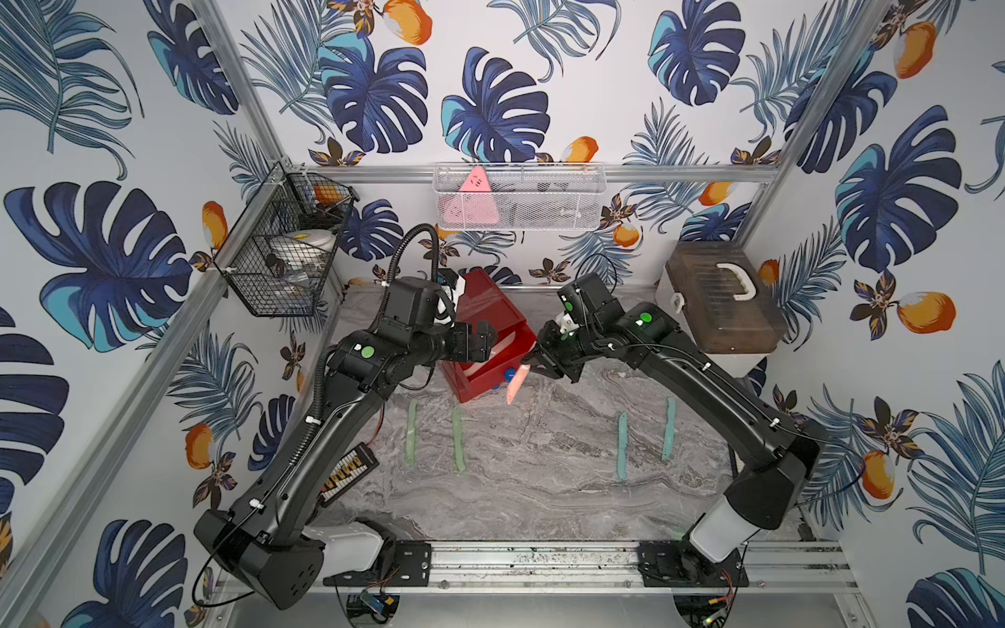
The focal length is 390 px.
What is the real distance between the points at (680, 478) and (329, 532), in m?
0.717
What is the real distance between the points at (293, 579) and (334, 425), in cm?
16.7
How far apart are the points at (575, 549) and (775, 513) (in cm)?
44.6
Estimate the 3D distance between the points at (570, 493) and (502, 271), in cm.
68.3
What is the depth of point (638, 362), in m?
0.523
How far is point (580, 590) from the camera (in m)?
0.747
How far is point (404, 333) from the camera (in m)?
0.507
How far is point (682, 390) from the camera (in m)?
0.494
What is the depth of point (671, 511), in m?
0.830
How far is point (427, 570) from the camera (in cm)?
75.3
